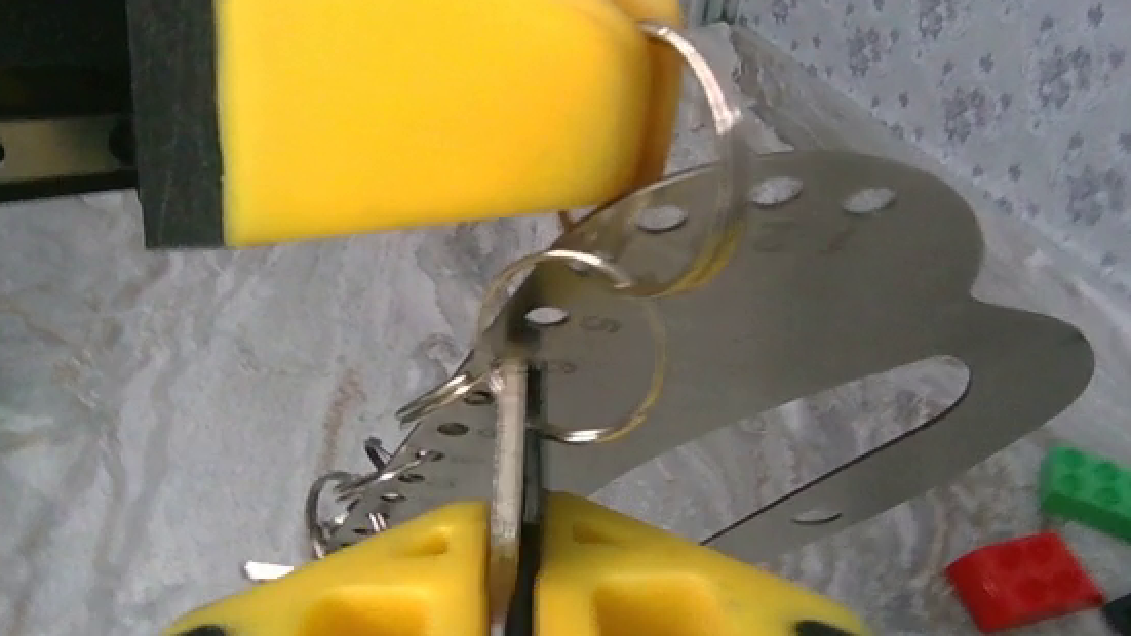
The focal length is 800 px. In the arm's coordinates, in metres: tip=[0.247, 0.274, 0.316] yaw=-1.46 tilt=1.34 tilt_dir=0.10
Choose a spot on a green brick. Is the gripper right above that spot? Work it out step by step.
Green brick: pixel (1099, 491)
Where the gripper would land: (510, 538)
Offset right in the image: about 0.305 m
Offset up in the image: about 0.177 m
Image right, in the arm's axes = (cos(yaw), sin(yaw)) = (cos(-1.46), sin(-1.46)) = (0.111, -0.994)
Image up, in the arm's axes = (-sin(yaw), cos(yaw)) = (0.994, 0.111)
Move = offset right * image right + offset up * image up = 0.305 * (0.111, -0.994) + 0.177 * (0.994, 0.111) = (0.210, -0.284) m
Target = tip + move = (0.247, 0.274) + (0.210, -0.284) = (0.457, -0.010) m
Distance to move = sqrt(0.210^2 + (-0.284)^2) = 0.353 m
Lined up (within 0.02 m)? 0.353 >= 0.02, so no
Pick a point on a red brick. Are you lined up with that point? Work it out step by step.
Red brick: pixel (1023, 579)
Where the gripper would land: (510, 538)
Offset right in the image: about 0.245 m
Offset up in the image: about 0.135 m, ignoring height (the point only appears below the landing spot because of the viewpoint)
Image right, in the arm's axes = (cos(yaw), sin(yaw)) = (cos(-1.46), sin(-1.46)) = (0.111, -0.994)
Image up, in the arm's axes = (-sin(yaw), cos(yaw)) = (0.994, 0.111)
Move = offset right * image right + offset up * image up = 0.245 * (0.111, -0.994) + 0.135 * (0.994, 0.111) = (0.161, -0.229) m
Target = tip + move = (0.247, 0.274) + (0.161, -0.229) = (0.408, 0.045) m
Distance to move = sqrt(0.161^2 + (-0.229)^2) = 0.280 m
Lined up (within 0.02 m)? 0.280 >= 0.02, so no
